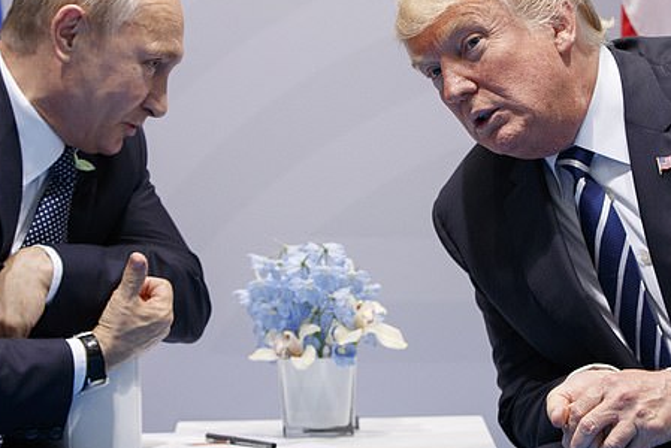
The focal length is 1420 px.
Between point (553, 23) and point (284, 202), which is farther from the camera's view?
point (284, 202)

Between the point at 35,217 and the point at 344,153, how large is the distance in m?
1.50

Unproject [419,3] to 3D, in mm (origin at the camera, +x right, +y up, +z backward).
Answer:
(145, 382, -2459)

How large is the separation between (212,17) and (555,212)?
167 cm

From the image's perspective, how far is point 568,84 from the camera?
2456 mm

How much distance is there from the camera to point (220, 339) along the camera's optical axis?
13.1ft

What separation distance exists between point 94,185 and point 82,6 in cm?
38

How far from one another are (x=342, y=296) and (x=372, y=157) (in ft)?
3.51

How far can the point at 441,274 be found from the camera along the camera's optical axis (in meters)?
3.97

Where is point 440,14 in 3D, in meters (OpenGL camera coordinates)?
(0.18, 0.36, -2.44)

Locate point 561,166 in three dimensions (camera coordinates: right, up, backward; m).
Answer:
(0.40, 0.10, -2.52)

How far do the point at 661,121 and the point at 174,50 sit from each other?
0.88 meters

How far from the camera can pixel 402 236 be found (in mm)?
3963

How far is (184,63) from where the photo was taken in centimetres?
393

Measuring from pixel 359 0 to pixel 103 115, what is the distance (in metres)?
1.50

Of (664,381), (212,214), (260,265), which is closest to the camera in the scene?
(664,381)

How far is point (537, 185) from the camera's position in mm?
2531

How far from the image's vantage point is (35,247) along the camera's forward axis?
2512 millimetres

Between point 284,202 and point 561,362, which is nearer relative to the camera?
point 561,362

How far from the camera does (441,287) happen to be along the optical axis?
157 inches

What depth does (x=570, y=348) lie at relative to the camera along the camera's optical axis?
8.18 feet

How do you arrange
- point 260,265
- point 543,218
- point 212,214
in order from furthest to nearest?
1. point 212,214
2. point 260,265
3. point 543,218

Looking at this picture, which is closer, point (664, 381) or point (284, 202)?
point (664, 381)
